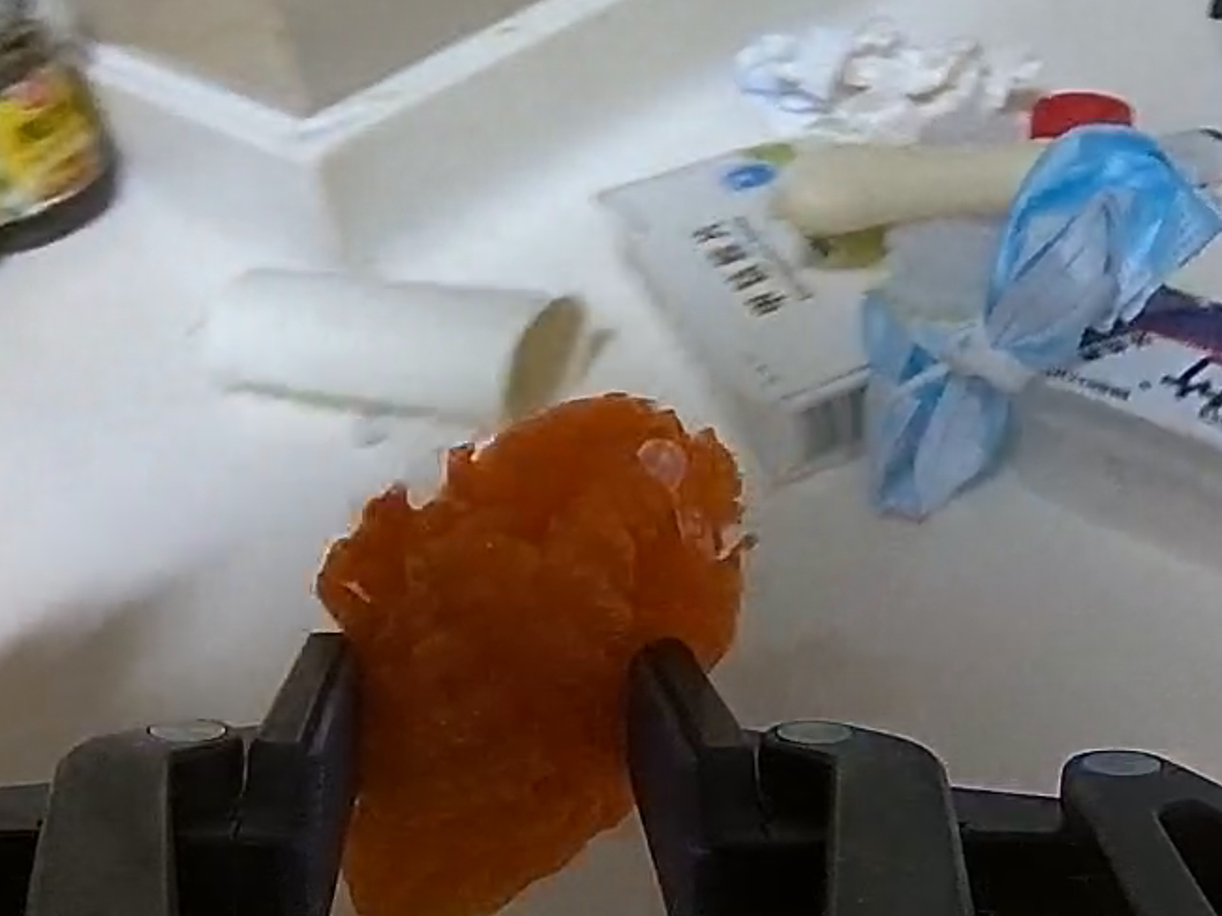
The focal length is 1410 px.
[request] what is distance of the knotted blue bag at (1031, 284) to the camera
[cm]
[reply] 27.5 cm.
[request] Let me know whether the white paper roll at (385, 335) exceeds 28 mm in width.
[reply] Yes.
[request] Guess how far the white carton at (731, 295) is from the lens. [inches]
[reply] 14.1 in.
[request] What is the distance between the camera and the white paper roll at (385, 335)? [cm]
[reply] 38.2 cm.
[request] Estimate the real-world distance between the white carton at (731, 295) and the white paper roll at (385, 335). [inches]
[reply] 3.7 in.
